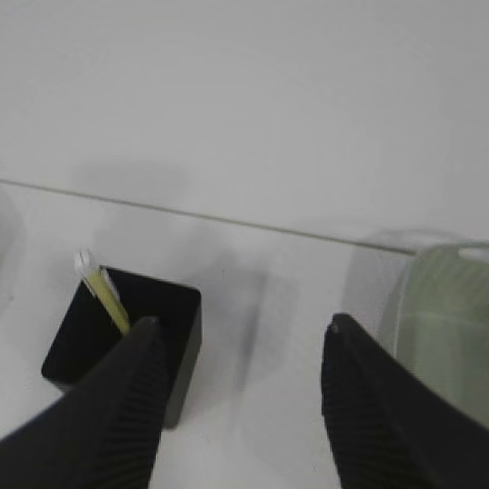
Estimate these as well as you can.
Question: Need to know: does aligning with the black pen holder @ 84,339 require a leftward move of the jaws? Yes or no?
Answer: yes

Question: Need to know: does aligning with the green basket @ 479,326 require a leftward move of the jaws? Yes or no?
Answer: no

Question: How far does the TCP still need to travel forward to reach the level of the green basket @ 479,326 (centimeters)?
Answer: about 24.1 centimeters

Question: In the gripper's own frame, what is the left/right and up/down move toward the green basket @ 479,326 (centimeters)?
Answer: 20.1 centimeters right; 17.7 centimeters down

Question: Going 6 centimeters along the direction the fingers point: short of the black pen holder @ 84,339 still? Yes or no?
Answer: yes

